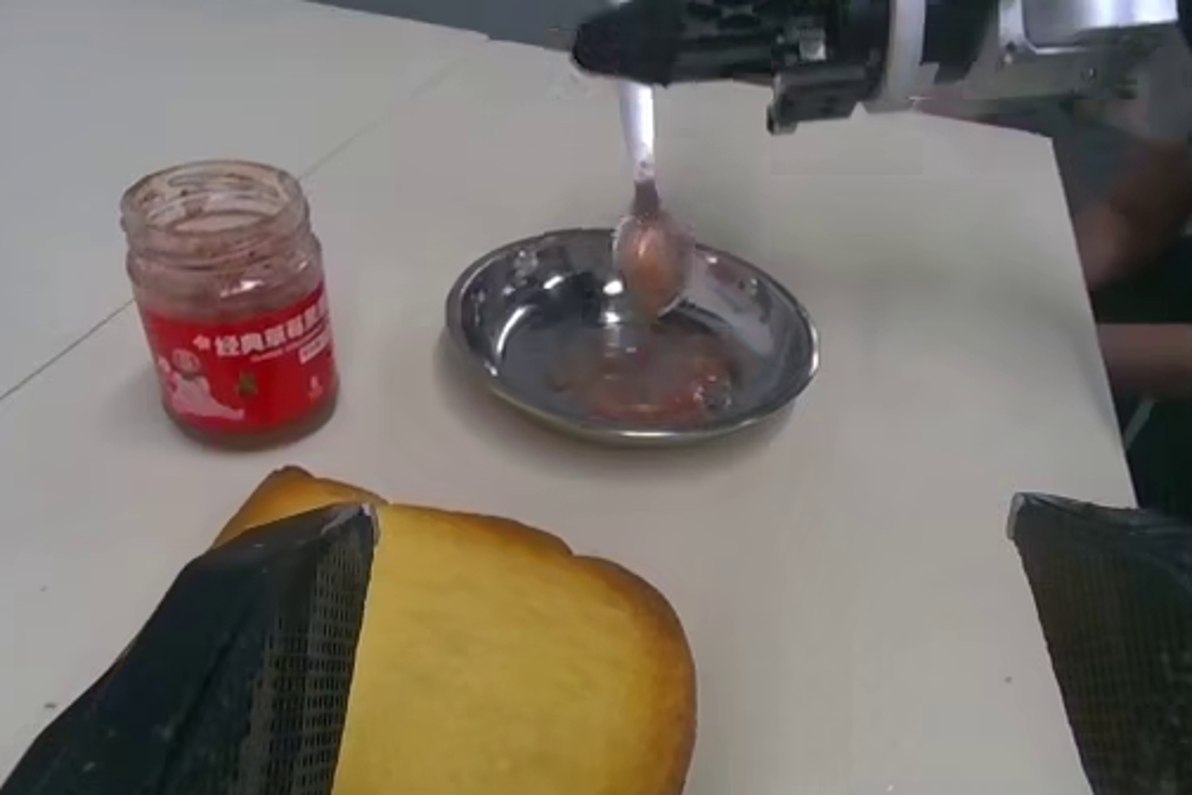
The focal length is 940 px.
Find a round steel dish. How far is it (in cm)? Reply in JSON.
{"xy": [542, 322], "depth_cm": 38.0}
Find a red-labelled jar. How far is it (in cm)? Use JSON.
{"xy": [223, 249], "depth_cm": 27.1}
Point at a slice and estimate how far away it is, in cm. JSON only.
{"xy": [516, 746], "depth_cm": 21.5}
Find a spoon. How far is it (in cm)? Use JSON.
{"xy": [653, 244], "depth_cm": 37.7}
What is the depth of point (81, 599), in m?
0.264
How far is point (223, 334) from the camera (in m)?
0.283
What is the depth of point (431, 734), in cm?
21.6
